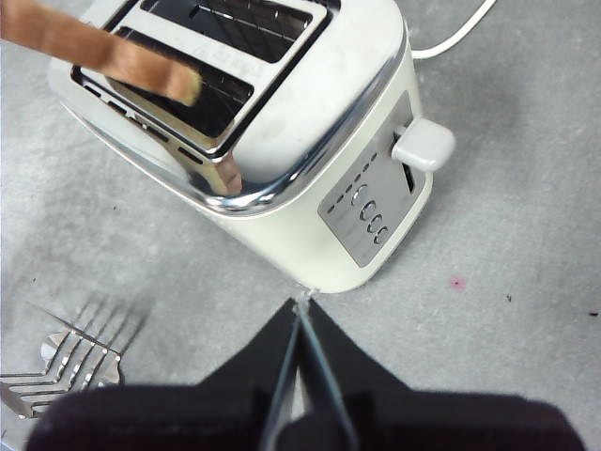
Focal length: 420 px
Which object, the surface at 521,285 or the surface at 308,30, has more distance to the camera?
surface at 521,285
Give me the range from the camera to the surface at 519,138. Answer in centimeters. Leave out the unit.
35.7
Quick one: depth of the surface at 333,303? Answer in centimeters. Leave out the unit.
35.6
